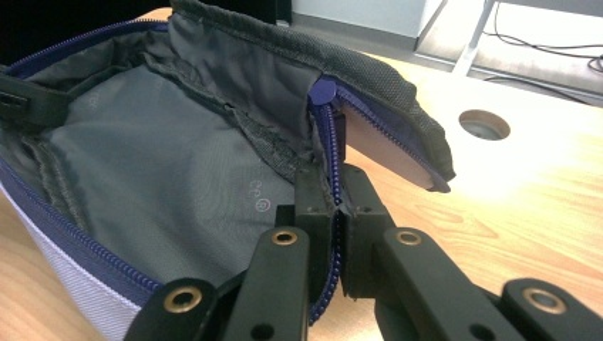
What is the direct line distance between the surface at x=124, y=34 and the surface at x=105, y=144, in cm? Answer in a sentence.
A straight line from the surface at x=124, y=34 to the surface at x=105, y=144 would be 8.5 centimetres long.

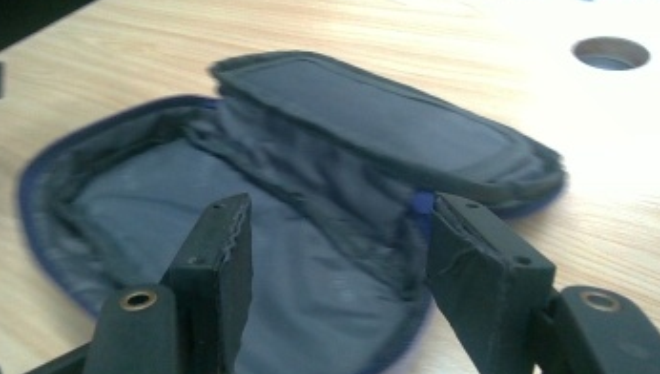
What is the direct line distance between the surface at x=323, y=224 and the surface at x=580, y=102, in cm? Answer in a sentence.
A straight line from the surface at x=323, y=224 to the surface at x=580, y=102 would be 19.6 centimetres long.

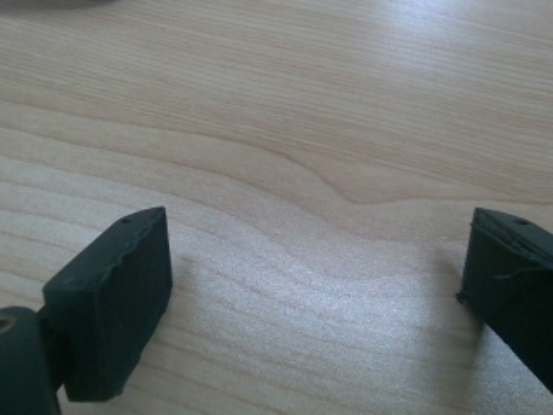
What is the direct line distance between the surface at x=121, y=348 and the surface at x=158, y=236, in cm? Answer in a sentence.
A straight line from the surface at x=121, y=348 to the surface at x=158, y=236 would be 2.5 centimetres long.

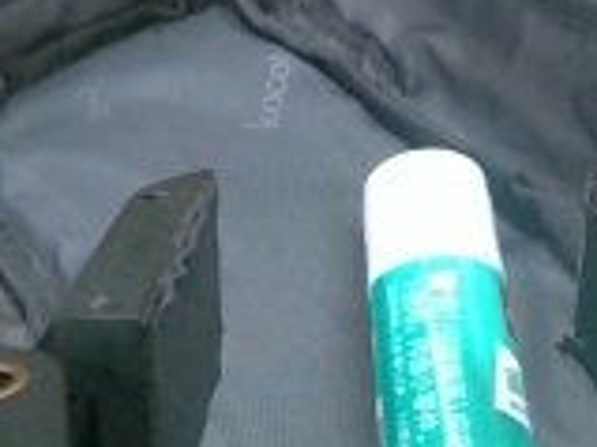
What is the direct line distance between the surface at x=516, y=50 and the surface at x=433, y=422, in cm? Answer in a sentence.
A straight line from the surface at x=516, y=50 to the surface at x=433, y=422 would be 9.0 centimetres long.

